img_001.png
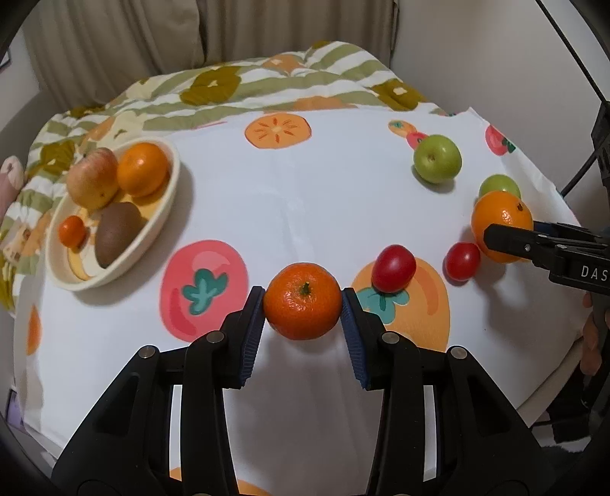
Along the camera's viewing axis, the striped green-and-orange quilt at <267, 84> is 26 inches out.
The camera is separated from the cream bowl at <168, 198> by 7 inches.
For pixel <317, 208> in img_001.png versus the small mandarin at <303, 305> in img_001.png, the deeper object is pixel <317, 208> in img_001.png.
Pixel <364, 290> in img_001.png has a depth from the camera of 6 inches.
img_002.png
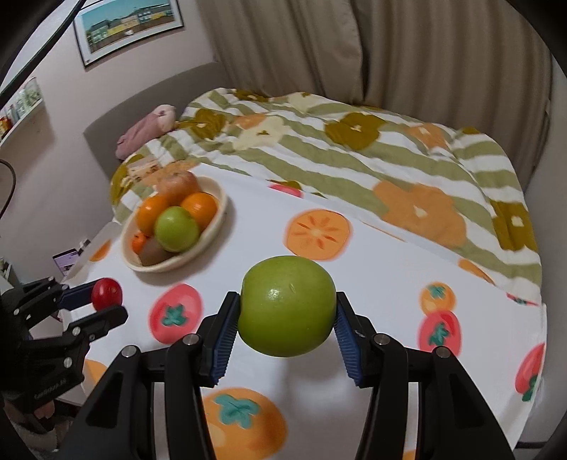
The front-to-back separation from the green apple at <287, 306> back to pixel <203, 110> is 38 inches.
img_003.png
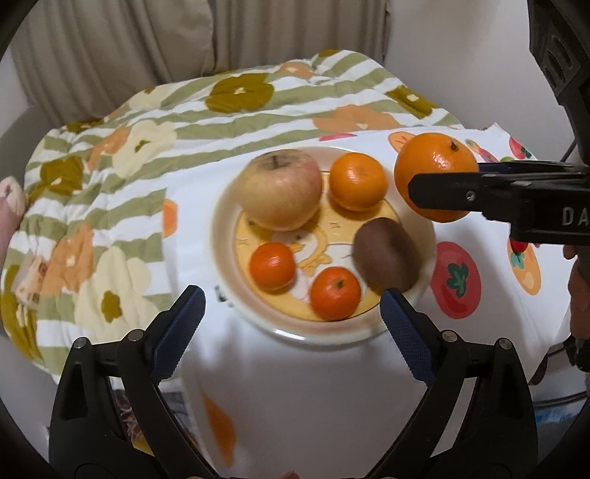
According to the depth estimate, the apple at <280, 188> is 6 inches from the camera.
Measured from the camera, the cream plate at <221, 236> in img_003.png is 7 inches away.
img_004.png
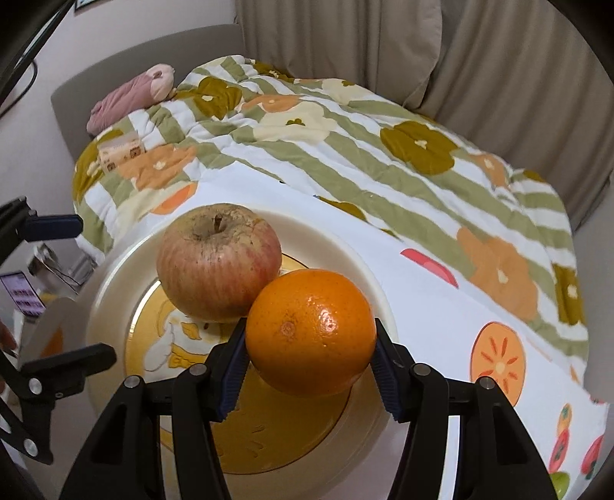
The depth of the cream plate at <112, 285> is 5 inches.
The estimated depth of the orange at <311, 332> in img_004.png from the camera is 3 inches.
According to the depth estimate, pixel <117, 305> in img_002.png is 5 inches from the camera.
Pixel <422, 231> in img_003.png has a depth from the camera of 7 inches.
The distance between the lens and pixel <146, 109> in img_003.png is 31 inches.
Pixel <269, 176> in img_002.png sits 27 inches from the camera.
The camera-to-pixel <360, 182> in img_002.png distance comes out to 23 inches.
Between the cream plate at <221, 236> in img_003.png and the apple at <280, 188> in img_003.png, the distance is 3 inches.
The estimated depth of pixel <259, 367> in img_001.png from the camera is 5 inches.
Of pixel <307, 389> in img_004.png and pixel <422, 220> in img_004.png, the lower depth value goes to pixel <307, 389> in img_004.png.
